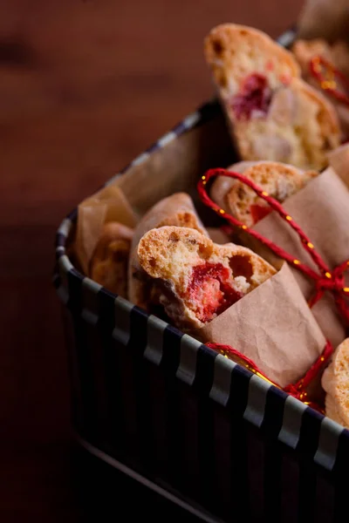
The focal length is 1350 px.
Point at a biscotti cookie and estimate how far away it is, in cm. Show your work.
Pixel: (270, 100)
Endpoints: (214, 29), (322, 166)
Apparent size = sqrt((322 - 214)**2 + (166 - 29)**2) = 174 px
Real size ~ 8.4 cm
Distance from the camera = focal length * real size / apparent size = 1350 * 8.4 / 174 = 65.2 cm
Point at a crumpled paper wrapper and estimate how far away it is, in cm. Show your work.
Pixel: (270, 329)
Endpoints: (225, 310), (321, 350)
Apparent size = sqrt((321 - 225)**2 + (350 - 310)**2) = 104 px
Real size ~ 4.2 cm
Distance from the camera = focal length * real size / apparent size = 1350 * 4.2 / 104 = 54.5 cm
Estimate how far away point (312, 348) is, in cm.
55.6
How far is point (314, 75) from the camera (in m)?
0.69
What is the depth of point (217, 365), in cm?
51.8
